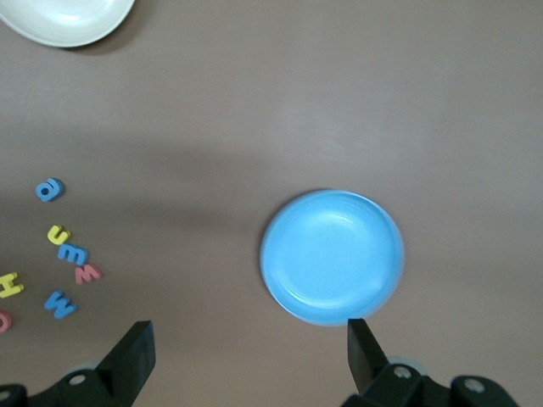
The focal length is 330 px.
which is nearer, the surface at <97, 348> or the surface at <124, 387>
Pretty sure it's the surface at <124, 387>.

what is distance of the surface at <121, 354> to the camera
It's about 11.9 cm away.

What is the depth value of the surface at <426, 325>?
Looks like 50.4 cm.

